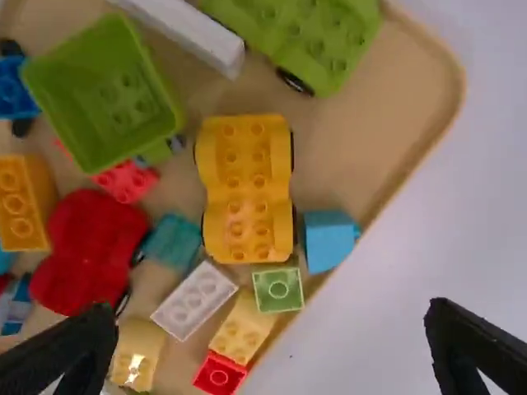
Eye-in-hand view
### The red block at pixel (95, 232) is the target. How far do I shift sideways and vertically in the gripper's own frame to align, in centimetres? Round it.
12 left, 4 down

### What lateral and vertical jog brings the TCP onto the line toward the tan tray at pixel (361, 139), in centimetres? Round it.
6 right, 1 up

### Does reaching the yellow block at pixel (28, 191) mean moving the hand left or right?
left

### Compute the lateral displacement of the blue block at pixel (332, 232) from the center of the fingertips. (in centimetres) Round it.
4 right

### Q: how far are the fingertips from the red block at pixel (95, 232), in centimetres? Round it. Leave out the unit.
17

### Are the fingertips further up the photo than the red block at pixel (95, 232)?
no

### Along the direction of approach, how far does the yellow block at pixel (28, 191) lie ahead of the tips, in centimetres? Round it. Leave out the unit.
12

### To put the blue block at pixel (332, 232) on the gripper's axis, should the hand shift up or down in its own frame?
down

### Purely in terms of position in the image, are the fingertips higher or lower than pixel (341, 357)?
higher

